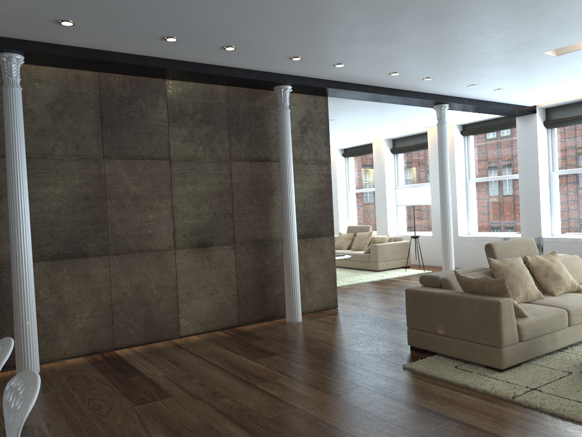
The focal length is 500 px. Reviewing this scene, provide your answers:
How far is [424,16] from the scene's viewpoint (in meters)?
4.38

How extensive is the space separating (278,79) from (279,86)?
0.17 metres

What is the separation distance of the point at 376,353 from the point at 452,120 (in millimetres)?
6624

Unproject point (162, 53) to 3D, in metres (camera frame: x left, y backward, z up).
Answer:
(1.27, -5.01, 1.64)

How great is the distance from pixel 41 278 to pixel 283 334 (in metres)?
2.54

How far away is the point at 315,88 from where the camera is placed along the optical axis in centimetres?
635

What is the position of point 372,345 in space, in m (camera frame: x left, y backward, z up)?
(-0.81, -4.98, -1.26)

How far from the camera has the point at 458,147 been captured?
10.5 meters

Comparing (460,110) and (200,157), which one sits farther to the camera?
(460,110)

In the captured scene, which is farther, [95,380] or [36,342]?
[36,342]

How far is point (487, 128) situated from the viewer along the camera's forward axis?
1004cm

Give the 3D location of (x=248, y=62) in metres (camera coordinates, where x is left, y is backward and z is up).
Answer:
(0.46, -5.48, 1.69)

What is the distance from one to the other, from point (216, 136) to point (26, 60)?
6.85 ft

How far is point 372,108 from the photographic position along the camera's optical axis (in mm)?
8386

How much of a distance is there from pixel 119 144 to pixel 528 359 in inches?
173

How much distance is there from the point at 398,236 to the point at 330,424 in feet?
26.9

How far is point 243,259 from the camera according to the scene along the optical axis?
614 cm

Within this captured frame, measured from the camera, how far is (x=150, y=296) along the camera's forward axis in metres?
5.50

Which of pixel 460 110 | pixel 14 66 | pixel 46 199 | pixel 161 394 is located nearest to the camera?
pixel 161 394

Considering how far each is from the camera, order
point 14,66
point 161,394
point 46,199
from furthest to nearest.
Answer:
1. point 46,199
2. point 14,66
3. point 161,394

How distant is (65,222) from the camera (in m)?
5.02

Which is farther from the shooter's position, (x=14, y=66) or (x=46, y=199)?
(x=46, y=199)

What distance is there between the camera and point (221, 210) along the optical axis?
599 cm
